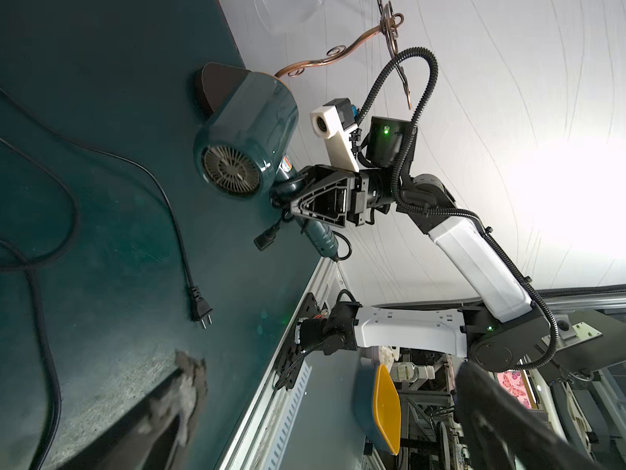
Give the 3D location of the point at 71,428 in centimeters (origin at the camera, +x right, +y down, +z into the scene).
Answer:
(-22.3, 16.8, 26.4)

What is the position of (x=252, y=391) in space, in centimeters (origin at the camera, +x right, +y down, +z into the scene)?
(-10.0, 24.8, 46.1)

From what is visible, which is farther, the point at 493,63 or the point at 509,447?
the point at 493,63

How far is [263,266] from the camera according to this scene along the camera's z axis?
540mm

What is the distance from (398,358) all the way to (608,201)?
2.607ft

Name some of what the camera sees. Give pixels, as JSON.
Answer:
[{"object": "plug", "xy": [264, 240]}]

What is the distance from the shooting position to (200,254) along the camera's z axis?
416mm

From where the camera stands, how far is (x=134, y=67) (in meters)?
0.373

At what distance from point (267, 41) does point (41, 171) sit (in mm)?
513

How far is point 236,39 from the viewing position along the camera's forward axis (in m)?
0.609

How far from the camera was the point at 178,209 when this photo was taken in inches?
15.54

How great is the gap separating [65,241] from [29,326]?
0.077 meters

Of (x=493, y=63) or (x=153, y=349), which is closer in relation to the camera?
(x=153, y=349)

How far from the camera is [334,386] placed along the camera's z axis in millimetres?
698

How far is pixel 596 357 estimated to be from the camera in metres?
0.556

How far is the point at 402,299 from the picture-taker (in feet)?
2.826

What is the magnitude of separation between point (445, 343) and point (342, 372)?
1.247ft

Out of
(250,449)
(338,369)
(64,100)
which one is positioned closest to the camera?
(64,100)
